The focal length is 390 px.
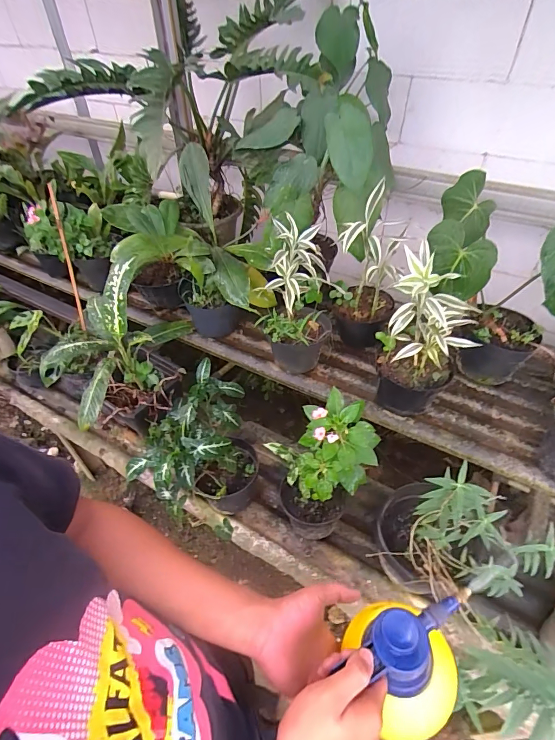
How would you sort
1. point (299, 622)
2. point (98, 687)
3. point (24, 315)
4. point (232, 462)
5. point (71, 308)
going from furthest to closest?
1. point (71, 308)
2. point (24, 315)
3. point (232, 462)
4. point (299, 622)
5. point (98, 687)

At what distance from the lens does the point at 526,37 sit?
1075mm

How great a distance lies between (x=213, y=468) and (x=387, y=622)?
2.503 feet

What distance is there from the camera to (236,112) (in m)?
1.399

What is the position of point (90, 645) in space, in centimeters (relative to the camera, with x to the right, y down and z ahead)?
(-12.5, 18.4, 26.0)

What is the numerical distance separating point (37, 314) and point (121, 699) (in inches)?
56.40

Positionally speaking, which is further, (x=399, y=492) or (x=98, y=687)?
(x=399, y=492)

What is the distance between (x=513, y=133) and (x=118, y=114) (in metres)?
1.974

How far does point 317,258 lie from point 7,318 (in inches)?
48.22

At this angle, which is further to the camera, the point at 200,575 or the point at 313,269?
the point at 313,269

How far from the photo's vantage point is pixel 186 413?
1051 millimetres

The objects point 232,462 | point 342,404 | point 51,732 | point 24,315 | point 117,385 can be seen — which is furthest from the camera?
point 24,315

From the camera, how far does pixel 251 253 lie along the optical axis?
3.951ft

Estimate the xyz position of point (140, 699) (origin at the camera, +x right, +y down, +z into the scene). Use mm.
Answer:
(-99, 239, 282)

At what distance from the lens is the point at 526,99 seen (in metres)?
1.174

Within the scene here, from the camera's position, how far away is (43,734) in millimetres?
214

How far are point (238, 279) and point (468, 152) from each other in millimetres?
975

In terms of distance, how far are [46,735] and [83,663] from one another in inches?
1.48

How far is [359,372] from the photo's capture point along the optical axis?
1.118 meters

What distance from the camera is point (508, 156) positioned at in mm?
1318

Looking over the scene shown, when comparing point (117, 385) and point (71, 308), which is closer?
point (117, 385)

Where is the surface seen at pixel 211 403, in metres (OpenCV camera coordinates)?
(-0.181, 0.092, 1.071)

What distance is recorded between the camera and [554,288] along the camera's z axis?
2.513ft
